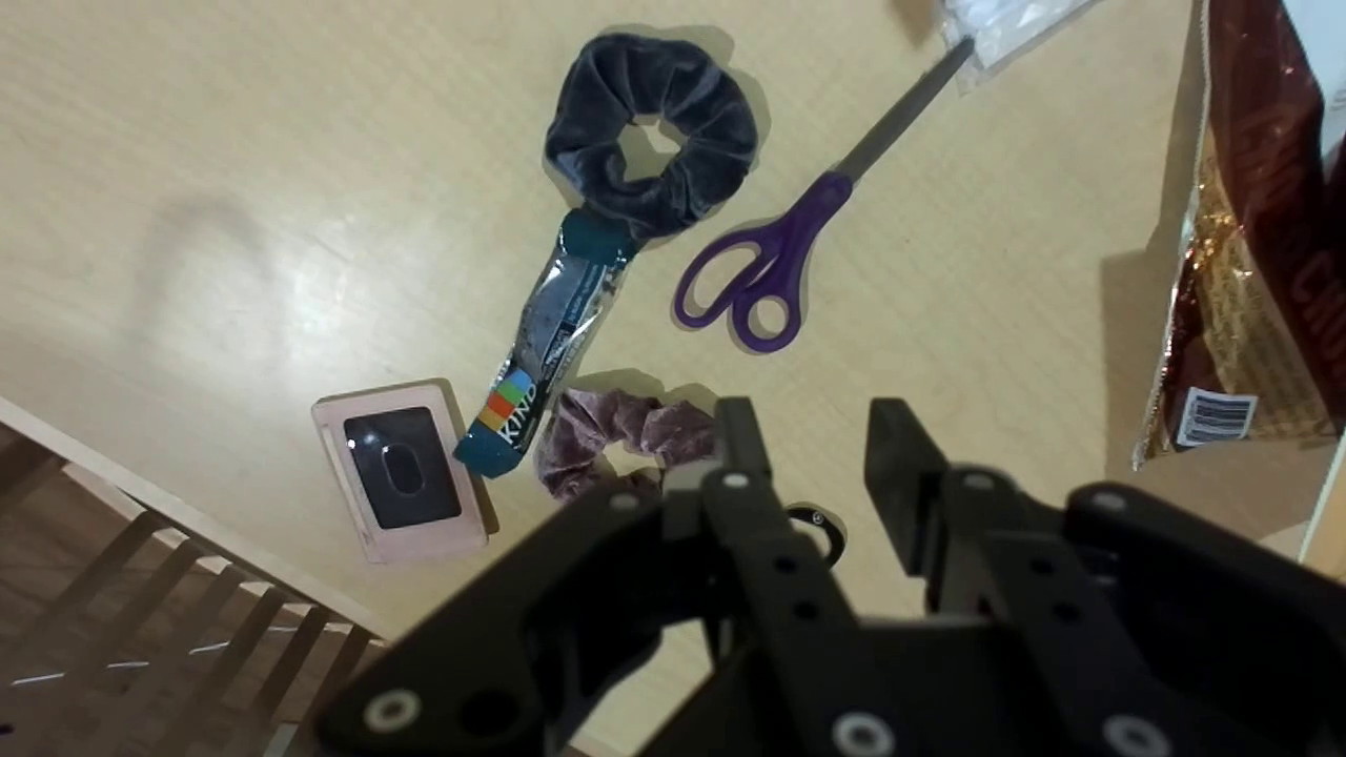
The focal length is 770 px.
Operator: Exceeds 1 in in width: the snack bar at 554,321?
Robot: Yes.
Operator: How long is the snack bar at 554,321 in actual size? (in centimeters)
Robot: 15.7
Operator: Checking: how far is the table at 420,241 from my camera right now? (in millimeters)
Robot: 414
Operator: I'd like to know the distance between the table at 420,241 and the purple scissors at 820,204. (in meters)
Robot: 0.213
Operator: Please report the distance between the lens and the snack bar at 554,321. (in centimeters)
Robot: 41.8
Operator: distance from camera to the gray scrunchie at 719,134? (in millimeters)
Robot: 379
